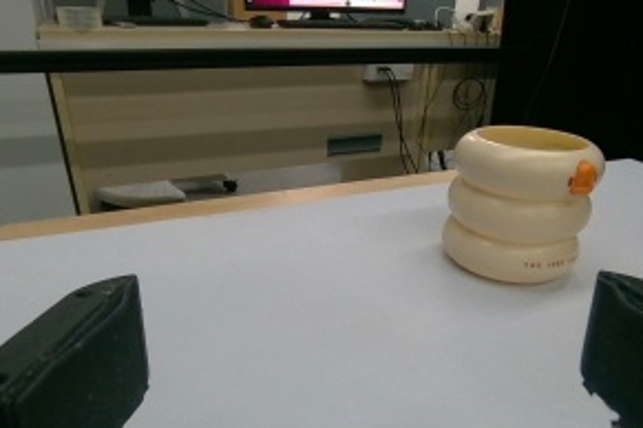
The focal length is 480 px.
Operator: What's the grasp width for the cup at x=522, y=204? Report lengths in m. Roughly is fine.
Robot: 0.10 m.
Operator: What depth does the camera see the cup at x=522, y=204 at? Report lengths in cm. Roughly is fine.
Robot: 33 cm.
